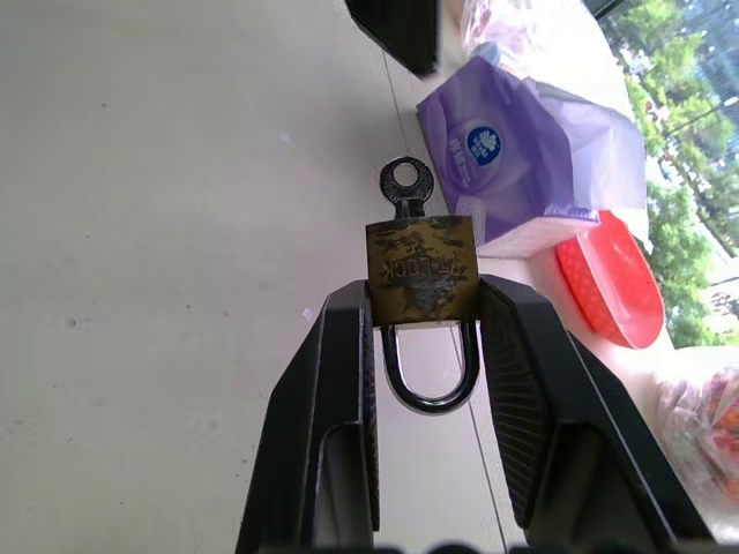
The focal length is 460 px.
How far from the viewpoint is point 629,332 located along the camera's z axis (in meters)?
0.414

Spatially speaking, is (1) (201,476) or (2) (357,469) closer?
(2) (357,469)

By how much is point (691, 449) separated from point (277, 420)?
428mm

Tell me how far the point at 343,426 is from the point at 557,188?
257 mm

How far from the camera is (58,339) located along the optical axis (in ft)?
0.473

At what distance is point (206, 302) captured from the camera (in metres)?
0.183

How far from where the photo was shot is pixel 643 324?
42.1 centimetres

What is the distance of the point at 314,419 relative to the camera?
0.062 m

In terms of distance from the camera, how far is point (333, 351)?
2.79 inches

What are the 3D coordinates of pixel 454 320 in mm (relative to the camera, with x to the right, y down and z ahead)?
(19, 9, 94)

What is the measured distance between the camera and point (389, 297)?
97 millimetres

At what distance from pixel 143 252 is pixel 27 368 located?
56 millimetres

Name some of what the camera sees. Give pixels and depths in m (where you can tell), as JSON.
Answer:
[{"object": "silver shackle", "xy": [430, 374]}, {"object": "brass padlock", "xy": [422, 271], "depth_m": 0.097}, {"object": "key", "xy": [404, 186], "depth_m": 0.110}]

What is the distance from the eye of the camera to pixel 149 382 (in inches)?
6.20

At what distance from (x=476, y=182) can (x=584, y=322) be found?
18.7cm

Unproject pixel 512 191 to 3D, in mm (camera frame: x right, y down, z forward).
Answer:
(96, -56, 296)

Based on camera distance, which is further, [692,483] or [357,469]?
[692,483]
